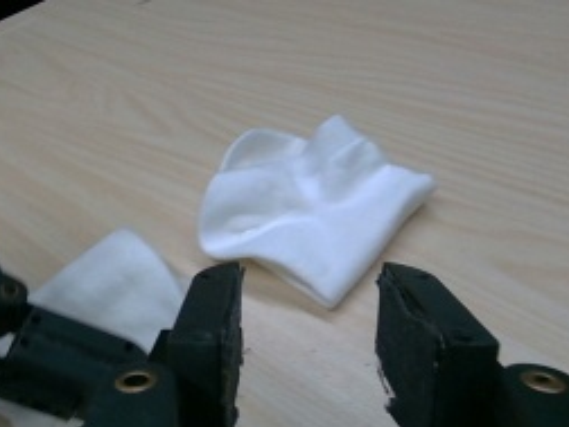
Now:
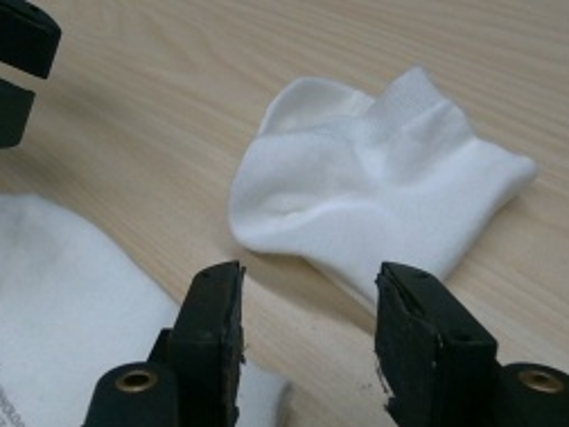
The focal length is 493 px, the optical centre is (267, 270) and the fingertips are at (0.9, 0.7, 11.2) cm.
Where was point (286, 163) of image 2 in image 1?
[241, 191]
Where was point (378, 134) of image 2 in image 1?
[312, 166]
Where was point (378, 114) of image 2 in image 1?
[311, 151]
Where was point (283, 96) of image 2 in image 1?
[237, 143]
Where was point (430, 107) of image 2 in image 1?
[349, 142]
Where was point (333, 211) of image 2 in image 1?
[280, 225]
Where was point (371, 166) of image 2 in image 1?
[308, 190]
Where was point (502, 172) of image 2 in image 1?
[407, 187]
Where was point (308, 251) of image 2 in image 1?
[262, 258]
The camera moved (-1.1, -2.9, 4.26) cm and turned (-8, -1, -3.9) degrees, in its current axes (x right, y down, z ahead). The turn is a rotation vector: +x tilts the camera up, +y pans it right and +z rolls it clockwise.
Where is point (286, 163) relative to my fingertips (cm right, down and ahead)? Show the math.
In image 1: (241, 191)
Lens distortion: small
Without the rotation = (241, 191) rotated by (8, 1, 3.9) degrees = (257, 117)
Shift in y = 117 - 163 = -46 px
Pixels from centre = 117 - 270 = -153 px
Depth = (focal length × move down - pixels from centre × move ahead) / shift = (493 × (-2.9) - (-153) × 4.26) / (-46) = (-1429.7 - (-651.78)) / (-46) = -777.92 / (-46) = 16.9 cm
Right of the camera = (x - centre x) × depth / focal length = (286 - 267) × 16.9 / 493 = 0.7 cm
Down from the camera = (y - centre y) × depth / focal length = (163 - 270) × 16.9 / 493 = -3.7 cm
Offset = (right, down, depth) - fingertips = (0.7, -3.7, 16.9) - (0.9, 0.7, 11.2) = (-0.2, -4.4, 5.7) cm
Is that point where the fingertips would close? no
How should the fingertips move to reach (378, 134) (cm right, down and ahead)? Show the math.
In image 1: (312, 166)
Lens distortion: small
Without the rotation = (312, 166) rotated by (8, 1, 3.9) degrees = (332, 95)
Shift in x = 332 - 378 = -46 px
Pixels from centre = 332 - 267 = 65 px
Depth = (focal length × move right - pixels from centre × move ahead) / shift = (493 × (-1.1) - 65 × 4.26) / (-46) = (-542.3 - 276.9) / (-46) = -819.2 / (-46) = 17.8 cm
Right of the camera = (x - centre x) × depth / focal length = (378 - 267) × 17.8 / 493 = 4.0 cm
Down from the camera = (y - centre y) × depth / focal length = (134 - 270) × 17.8 / 493 = -4.9 cm
Offset = (right, down, depth) - fingertips = (4.0, -4.9, 17.8) - (0.9, 0.7, 11.2) = (3.1, -5.6, 6.6) cm
Is that point where the fingertips would close? no
